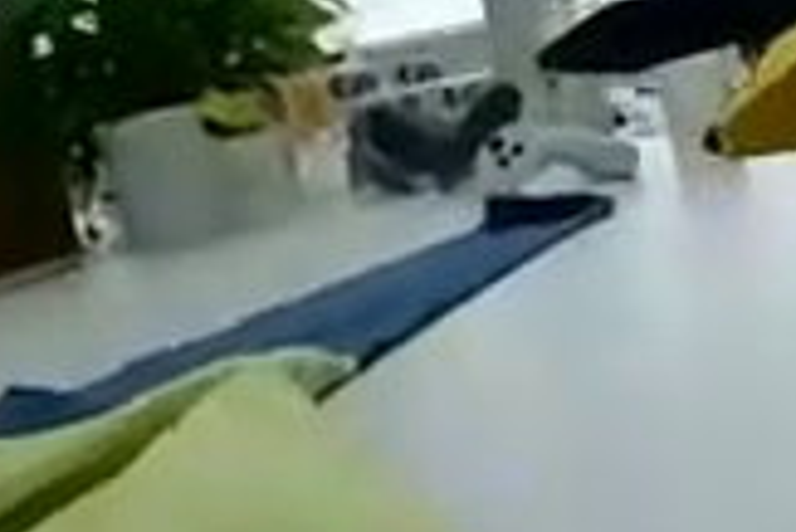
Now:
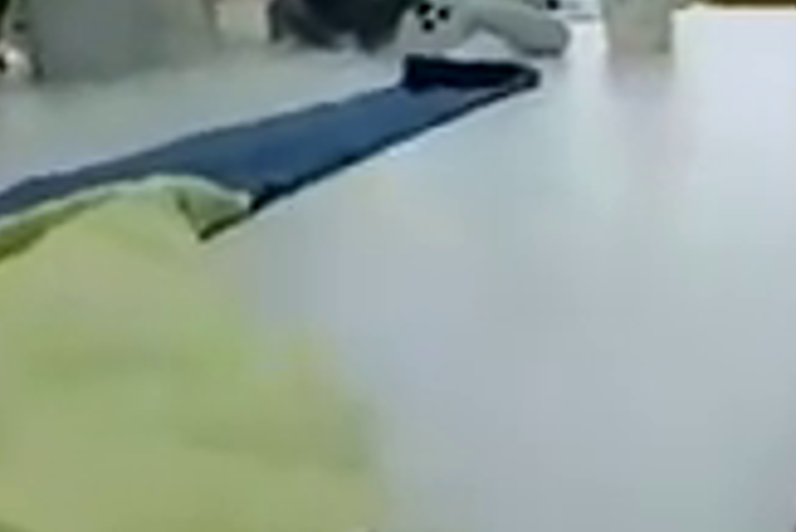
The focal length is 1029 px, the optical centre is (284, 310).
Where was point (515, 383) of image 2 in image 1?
[614, 512]
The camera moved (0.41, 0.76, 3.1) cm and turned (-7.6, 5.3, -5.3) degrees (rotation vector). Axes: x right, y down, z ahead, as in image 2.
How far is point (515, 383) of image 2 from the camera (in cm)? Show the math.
Same point in image 1: (614, 512)
Lens distortion: too large to triangulate
Depth ≈ 23.7 cm
